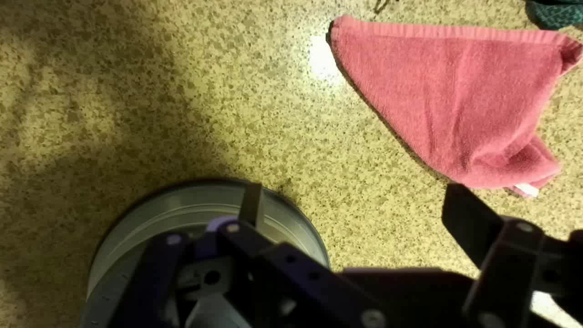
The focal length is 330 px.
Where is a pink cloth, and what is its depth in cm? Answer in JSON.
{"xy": [456, 81], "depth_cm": 35.4}
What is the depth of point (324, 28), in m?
0.34
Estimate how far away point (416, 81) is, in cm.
34.8
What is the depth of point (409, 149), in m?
0.37
